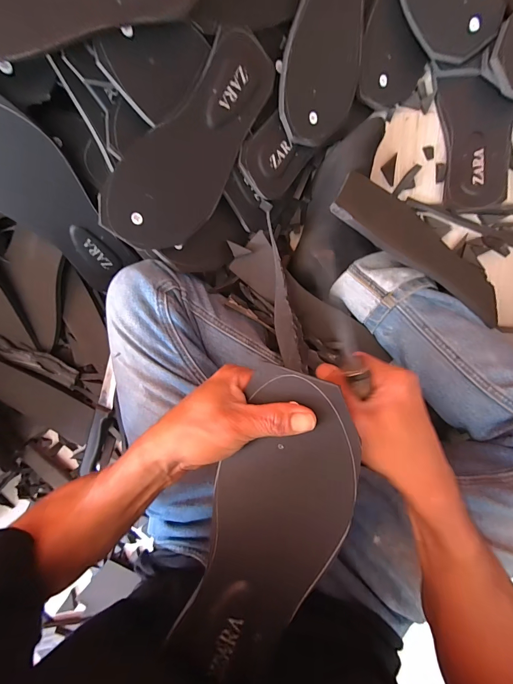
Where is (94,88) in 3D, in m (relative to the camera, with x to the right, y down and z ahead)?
(-0.160, -0.251, 0.312)

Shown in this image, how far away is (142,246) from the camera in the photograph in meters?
0.34

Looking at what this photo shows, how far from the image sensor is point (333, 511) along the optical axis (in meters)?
0.22

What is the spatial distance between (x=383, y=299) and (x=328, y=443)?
234 mm

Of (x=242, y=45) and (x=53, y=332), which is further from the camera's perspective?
(x=53, y=332)

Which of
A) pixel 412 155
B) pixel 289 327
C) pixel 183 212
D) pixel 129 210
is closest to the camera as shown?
pixel 129 210

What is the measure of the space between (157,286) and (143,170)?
0.12 m

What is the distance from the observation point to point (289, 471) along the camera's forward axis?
0.23 metres

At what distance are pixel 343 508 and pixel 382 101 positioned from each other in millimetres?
494

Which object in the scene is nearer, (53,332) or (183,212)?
(183,212)

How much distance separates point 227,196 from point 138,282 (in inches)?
6.00

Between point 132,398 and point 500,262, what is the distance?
0.53 metres

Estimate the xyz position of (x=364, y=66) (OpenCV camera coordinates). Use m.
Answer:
(0.135, -0.346, 0.397)

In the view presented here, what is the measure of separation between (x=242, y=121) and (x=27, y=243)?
320 mm

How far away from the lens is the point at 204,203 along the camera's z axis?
36.8cm

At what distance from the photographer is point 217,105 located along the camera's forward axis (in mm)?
339

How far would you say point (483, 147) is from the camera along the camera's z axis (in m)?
0.42

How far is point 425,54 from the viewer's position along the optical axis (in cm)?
41.2

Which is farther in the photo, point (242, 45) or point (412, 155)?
point (412, 155)

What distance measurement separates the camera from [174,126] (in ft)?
1.06

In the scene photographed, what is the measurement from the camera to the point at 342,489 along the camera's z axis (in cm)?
22.2

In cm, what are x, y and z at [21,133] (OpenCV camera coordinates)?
(-22.8, -20.2, 30.6)

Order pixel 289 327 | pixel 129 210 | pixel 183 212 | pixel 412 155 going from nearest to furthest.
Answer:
1. pixel 129 210
2. pixel 183 212
3. pixel 289 327
4. pixel 412 155
